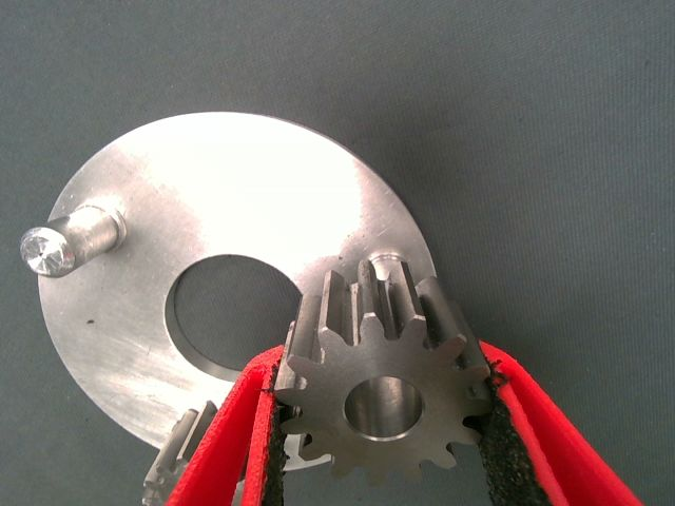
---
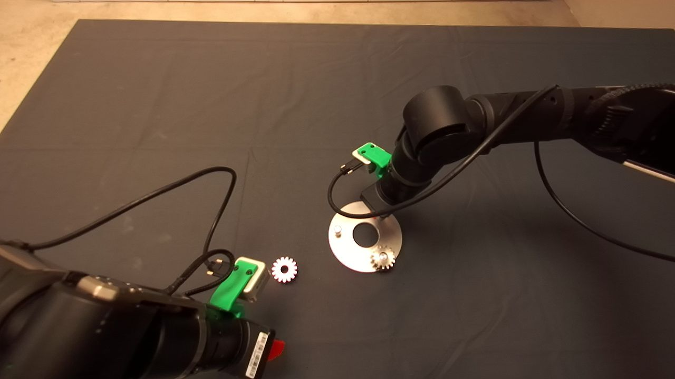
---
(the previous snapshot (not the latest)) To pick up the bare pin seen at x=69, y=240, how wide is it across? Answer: 1.4 cm
